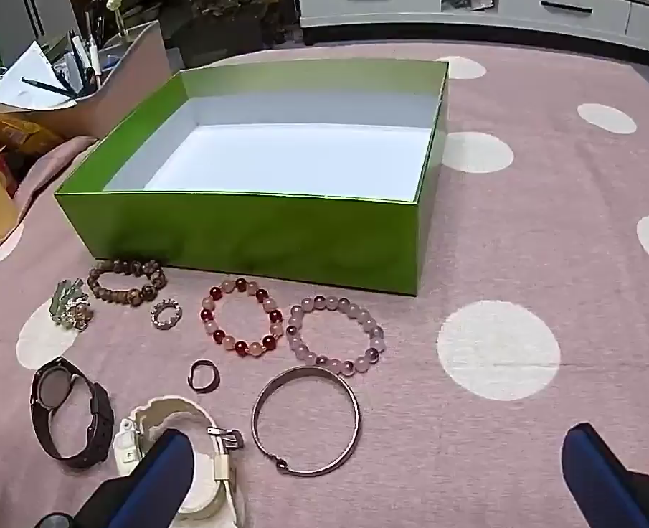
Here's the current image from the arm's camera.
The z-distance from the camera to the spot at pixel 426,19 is 1.635 metres.
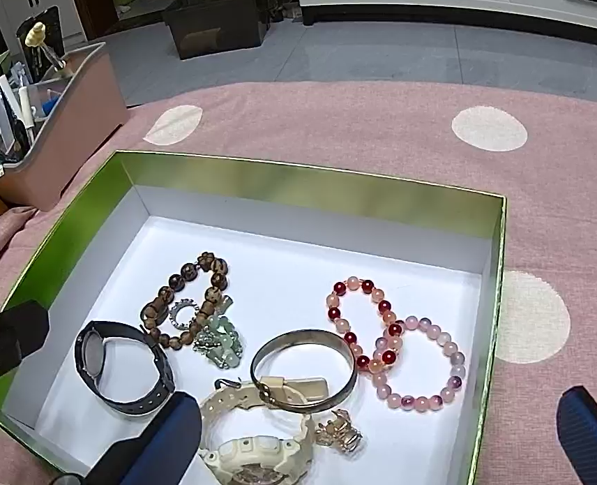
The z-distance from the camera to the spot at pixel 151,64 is 1.718 metres.
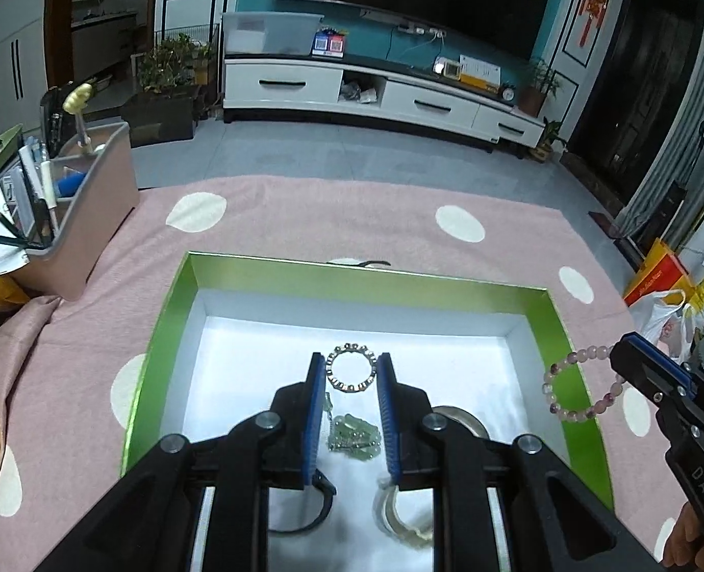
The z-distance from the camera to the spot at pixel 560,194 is 1.742 metres.
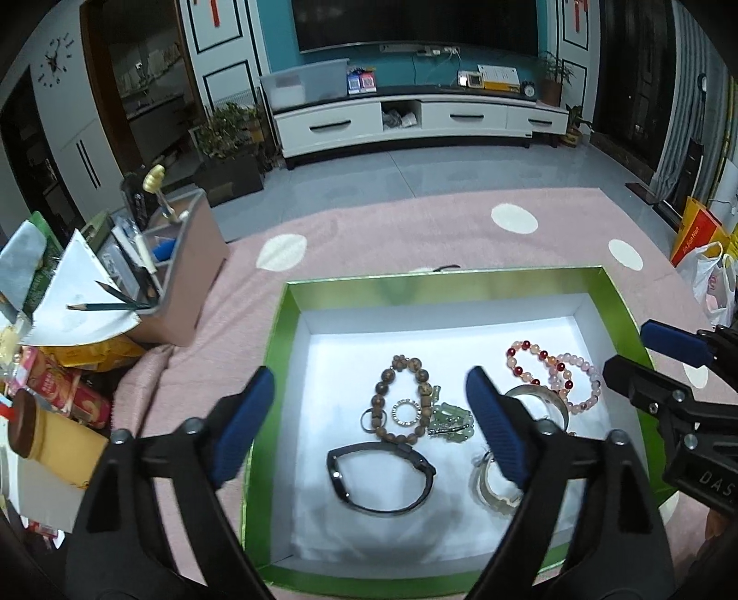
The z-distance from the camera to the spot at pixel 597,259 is 0.289 metres.
